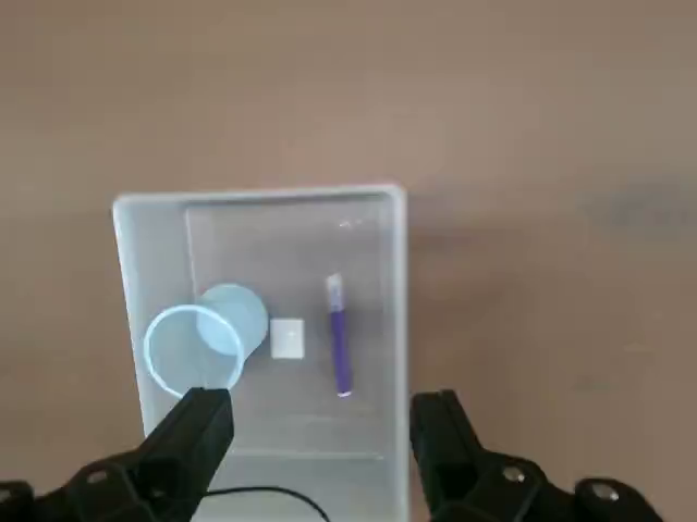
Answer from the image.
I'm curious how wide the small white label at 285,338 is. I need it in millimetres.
Approx. 37 mm
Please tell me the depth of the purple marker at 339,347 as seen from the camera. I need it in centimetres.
Approx. 45.8 cm
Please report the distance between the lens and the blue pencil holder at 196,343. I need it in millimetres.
Approx. 470 mm
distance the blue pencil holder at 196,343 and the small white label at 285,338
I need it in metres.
Approx. 0.102 m
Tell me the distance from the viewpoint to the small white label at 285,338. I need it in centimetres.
Approx. 46.3 cm
